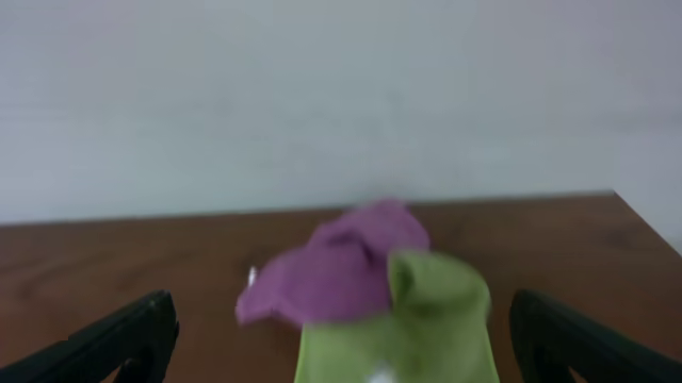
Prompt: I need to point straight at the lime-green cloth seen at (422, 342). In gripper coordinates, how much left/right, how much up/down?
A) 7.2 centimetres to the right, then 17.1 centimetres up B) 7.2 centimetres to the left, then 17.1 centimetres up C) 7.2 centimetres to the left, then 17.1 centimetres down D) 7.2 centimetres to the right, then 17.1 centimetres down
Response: D)

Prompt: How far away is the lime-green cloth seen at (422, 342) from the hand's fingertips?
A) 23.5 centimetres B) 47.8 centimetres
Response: A)

